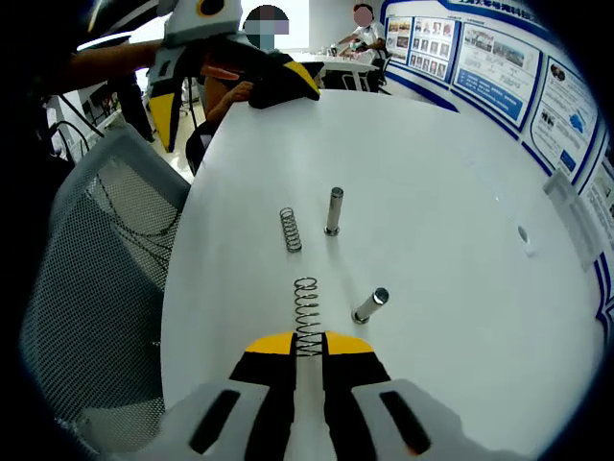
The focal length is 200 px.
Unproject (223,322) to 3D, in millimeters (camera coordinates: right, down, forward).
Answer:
(-82, 79, 165)

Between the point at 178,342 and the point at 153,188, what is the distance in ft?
0.716

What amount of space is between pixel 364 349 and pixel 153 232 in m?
0.288

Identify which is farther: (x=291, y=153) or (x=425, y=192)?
(x=291, y=153)

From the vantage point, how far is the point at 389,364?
5.71 inches

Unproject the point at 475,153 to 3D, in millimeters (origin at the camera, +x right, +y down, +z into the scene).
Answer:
(470, -242, 397)

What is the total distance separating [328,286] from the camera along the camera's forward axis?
0.189 meters

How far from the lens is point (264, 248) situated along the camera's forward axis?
21.2 centimetres

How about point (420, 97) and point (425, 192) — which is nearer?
point (425, 192)

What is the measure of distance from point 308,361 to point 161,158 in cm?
32.5

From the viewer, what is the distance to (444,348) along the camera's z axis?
0.148m

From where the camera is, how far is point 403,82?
99.44 inches

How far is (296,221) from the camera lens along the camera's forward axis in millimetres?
234

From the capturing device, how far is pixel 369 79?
1.767 metres

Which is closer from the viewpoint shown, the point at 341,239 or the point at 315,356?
the point at 315,356

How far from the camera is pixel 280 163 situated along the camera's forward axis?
300 mm

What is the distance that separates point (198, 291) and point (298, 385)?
0.438 feet
